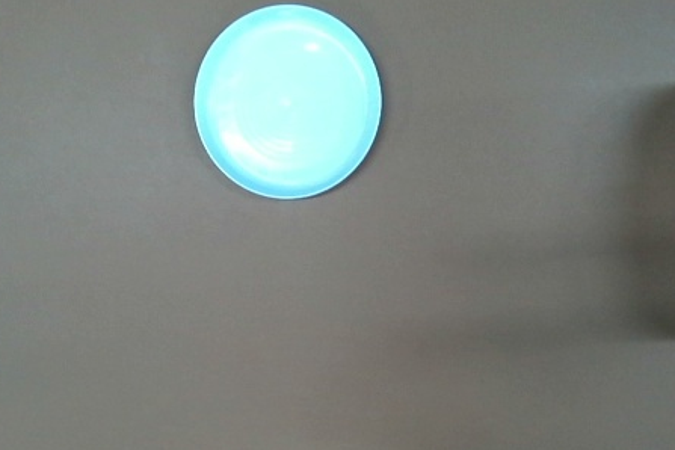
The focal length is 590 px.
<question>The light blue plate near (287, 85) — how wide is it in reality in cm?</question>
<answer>18.4 cm</answer>
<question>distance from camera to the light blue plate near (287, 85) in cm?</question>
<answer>58.3 cm</answer>
